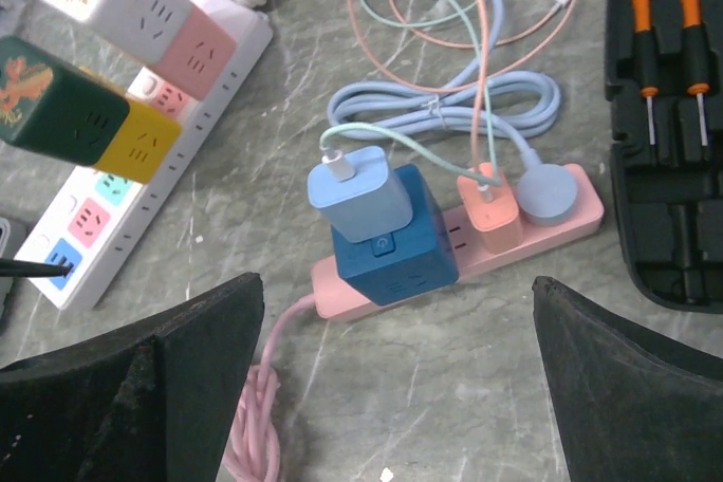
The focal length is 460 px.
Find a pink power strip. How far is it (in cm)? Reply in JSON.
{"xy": [587, 209], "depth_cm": 28.8}
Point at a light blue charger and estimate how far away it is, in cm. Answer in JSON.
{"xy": [353, 191], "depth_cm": 22.3}
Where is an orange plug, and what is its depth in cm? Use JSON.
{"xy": [490, 212], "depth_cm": 26.2}
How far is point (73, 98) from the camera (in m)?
0.286
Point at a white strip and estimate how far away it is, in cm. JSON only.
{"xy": [115, 223], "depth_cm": 38.2}
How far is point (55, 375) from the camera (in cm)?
6.7
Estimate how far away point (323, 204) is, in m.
0.226
